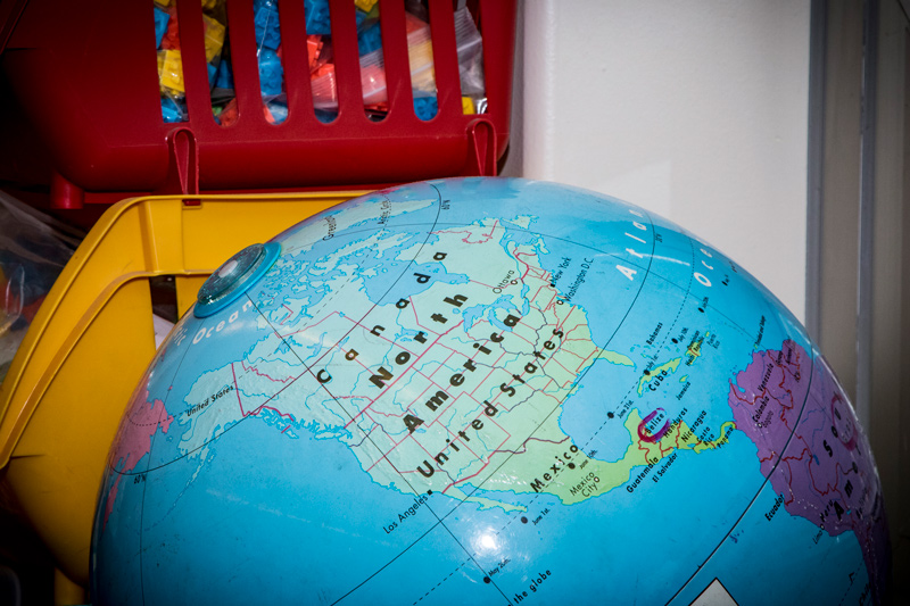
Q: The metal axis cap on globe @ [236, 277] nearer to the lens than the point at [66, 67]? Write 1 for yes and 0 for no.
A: 1
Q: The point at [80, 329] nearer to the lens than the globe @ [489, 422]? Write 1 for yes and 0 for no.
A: 0
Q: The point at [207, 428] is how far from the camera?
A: 36.0 cm.
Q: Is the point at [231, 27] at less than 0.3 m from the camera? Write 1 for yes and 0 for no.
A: 0
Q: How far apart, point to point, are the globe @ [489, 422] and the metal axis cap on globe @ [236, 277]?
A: 13.3 cm.
